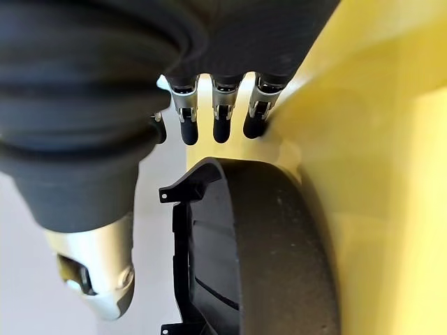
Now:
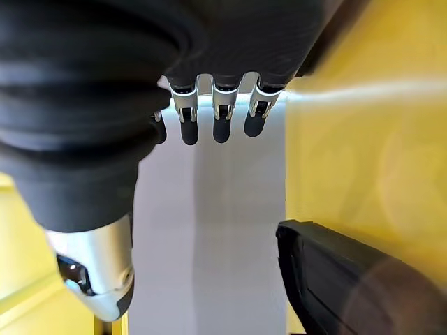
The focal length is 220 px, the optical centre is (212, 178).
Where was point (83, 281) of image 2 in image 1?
on the gripper
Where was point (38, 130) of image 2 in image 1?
on the gripper
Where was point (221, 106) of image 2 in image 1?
on the gripper
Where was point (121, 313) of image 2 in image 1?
on the gripper
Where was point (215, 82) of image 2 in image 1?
on the gripper
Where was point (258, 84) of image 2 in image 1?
on the gripper
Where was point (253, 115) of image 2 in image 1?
on the gripper
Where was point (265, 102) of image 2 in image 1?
on the gripper
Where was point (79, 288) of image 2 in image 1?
on the gripper
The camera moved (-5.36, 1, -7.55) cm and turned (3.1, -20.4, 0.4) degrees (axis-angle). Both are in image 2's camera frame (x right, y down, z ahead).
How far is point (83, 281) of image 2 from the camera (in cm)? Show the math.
In image 1: it moves with the camera, so can't triangulate
Depth by eye: about 7.2 cm
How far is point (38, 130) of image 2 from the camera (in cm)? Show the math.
In image 1: it moves with the camera, so can't triangulate
Depth by eye: about 4.7 cm
